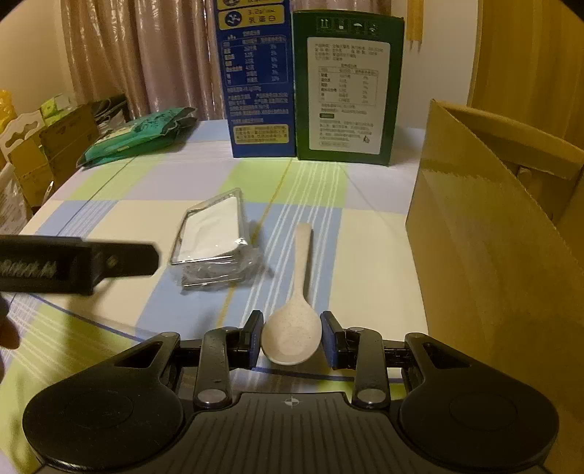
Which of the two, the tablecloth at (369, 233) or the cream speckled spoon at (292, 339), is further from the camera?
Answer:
the tablecloth
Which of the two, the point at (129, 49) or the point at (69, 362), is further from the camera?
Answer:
the point at (129, 49)
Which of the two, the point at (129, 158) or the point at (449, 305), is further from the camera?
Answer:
the point at (129, 158)
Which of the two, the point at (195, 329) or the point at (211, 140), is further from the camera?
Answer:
the point at (211, 140)
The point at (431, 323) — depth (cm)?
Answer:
16.8 cm
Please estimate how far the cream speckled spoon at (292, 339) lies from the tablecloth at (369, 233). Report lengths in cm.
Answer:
14.7 cm
